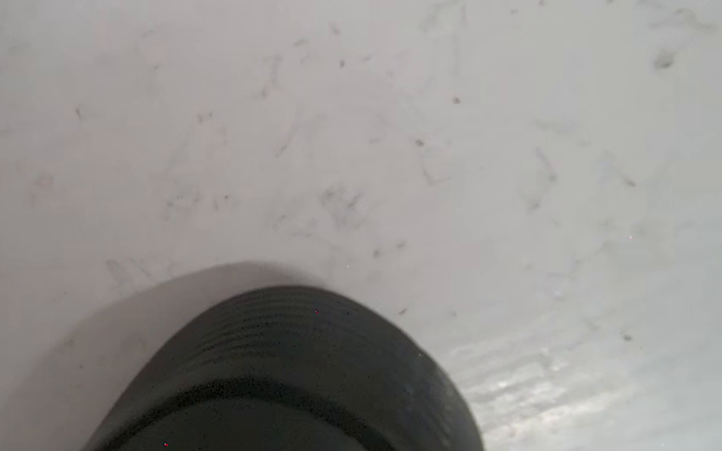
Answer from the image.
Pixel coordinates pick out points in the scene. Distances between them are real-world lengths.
- measured distance the spot at (480, 2) to the spot at (582, 419): 7 centimeters.
- the spot at (480, 2) depth from viewpoint: 11 centimeters.
- the spot at (144, 272) to the spot at (676, 57) straight line: 9 centimeters.
- the spot at (269, 57) camera depth: 10 centimeters.
- measured distance the spot at (215, 108) to the spot at (386, 227): 4 centimeters.
- depth at the spot at (386, 227): 11 centimeters.
